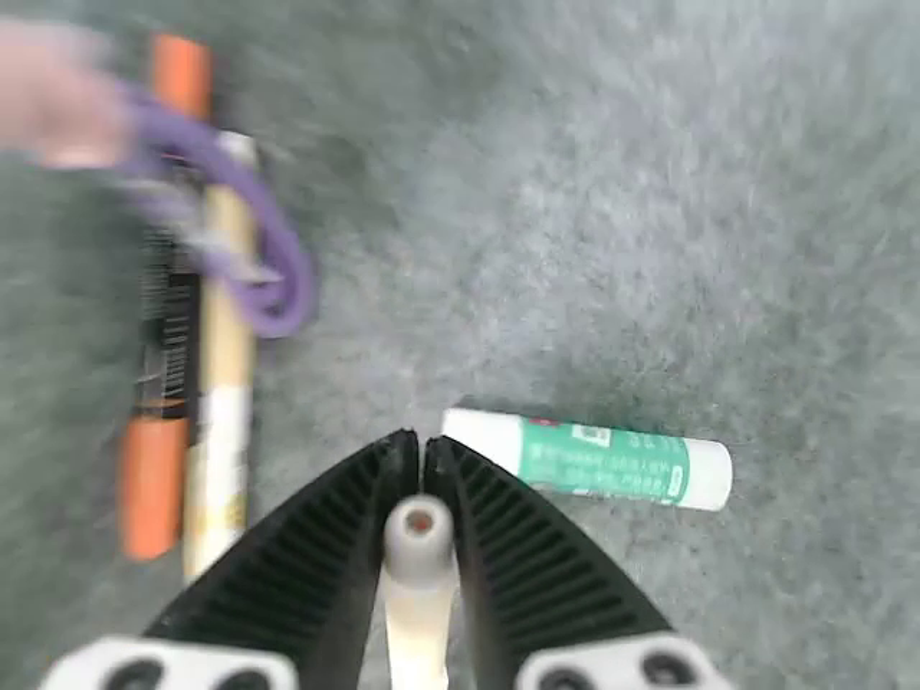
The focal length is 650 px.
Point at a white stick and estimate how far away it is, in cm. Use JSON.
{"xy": [417, 577], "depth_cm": 11.4}
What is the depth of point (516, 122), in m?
0.191
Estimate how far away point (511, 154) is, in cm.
19.2
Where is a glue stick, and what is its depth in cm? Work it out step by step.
Position in the image: (591, 462)
Opposite edges: (581, 495), (590, 425)
Span in pixels = √((590 - 581)² + (495 - 425)²) = 71 px
Actual span ≈ 2.0 cm
Depth = focal length × actual span / span in pixels = 650 × 2.0 / 71 = 18.3 cm
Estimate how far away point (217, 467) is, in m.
0.183
